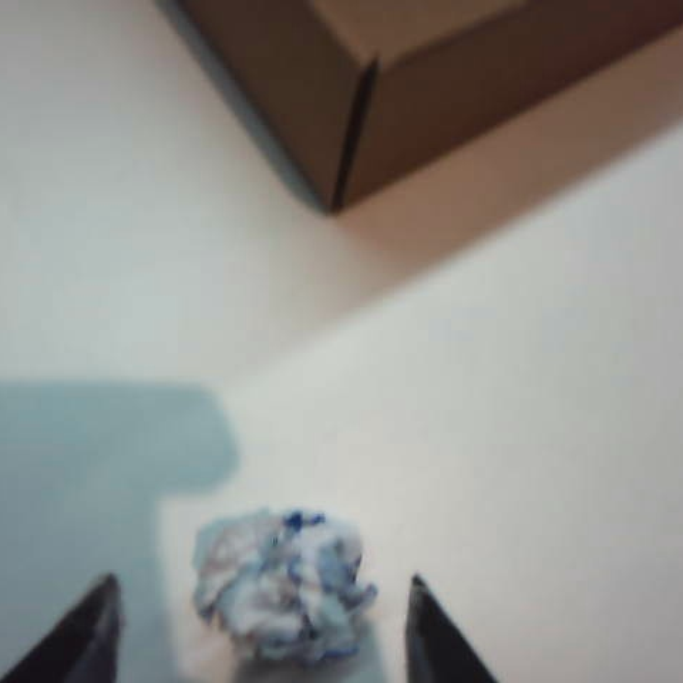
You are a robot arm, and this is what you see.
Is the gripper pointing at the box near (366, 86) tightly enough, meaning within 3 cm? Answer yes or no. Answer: no
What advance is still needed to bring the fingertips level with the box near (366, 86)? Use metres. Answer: roughly 0.077 m
